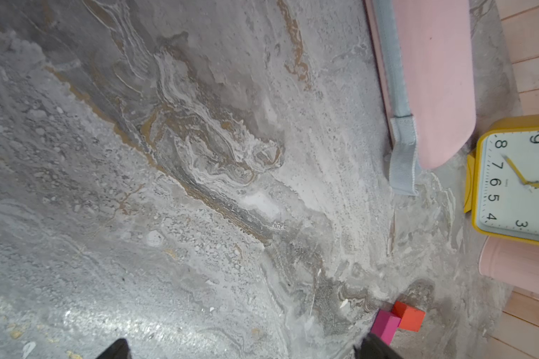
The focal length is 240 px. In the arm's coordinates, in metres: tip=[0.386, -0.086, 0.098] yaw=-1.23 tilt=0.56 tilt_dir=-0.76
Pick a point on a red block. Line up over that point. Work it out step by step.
Red block: pixel (410, 315)
Going straight down, the gripper lands at: (188, 263)
Offset right in the image ≈ 0.283 m
Offset up in the image ≈ -0.125 m
Image right, in the arm's axes = (cos(yaw), sin(yaw)) = (cos(-1.23), sin(-1.23)) = (0.334, -0.942)
Image up, in the arm's axes = (-sin(yaw), cos(yaw)) = (0.942, 0.334)
Move = offset right × image right + offset up × image up = 0.283 × (0.334, -0.942) + (-0.125) × (0.942, 0.334) = (-0.023, -0.308) m
Goal = tip + move = (0.386, -0.086) + (-0.023, -0.308) = (0.363, -0.394) m
Distance to move = √((-0.023)² + (-0.308)²) = 0.309 m
Lined up before moving (within 0.02 m)? 0.309 ≥ 0.02, so no
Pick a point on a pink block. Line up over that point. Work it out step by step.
Pink block: pixel (387, 323)
Going straight down, the gripper lands at: (188, 263)
Offset right in the image ≈ 0.233 m
Offset up in the image ≈ -0.119 m
Image right, in the arm's axes = (cos(yaw), sin(yaw)) = (cos(-1.23), sin(-1.23)) = (0.334, -0.942)
Image up, in the arm's axes = (-sin(yaw), cos(yaw)) = (0.942, 0.334)
Move = offset right × image right + offset up × image up = 0.233 × (0.334, -0.942) + (-0.119) × (0.942, 0.334) = (-0.034, -0.259) m
Goal = tip + move = (0.386, -0.086) + (-0.034, -0.259) = (0.352, -0.345) m
Distance to move = √((-0.034)² + (-0.259)²) = 0.261 m
Lined up before moving (within 0.02 m)? 0.261 ≥ 0.02, so no
